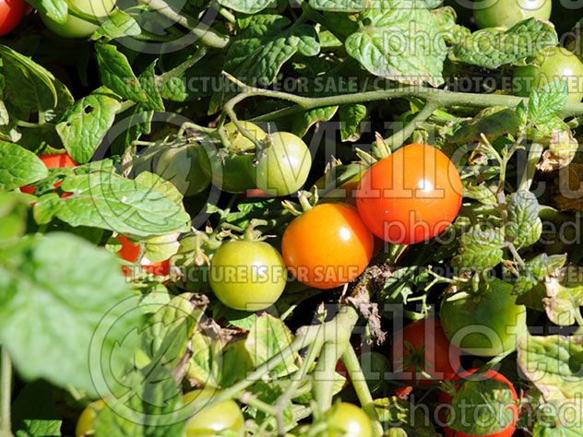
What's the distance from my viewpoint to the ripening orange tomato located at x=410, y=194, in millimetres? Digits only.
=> 336
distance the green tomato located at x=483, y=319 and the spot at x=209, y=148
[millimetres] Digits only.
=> 106
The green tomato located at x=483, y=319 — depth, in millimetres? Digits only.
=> 350
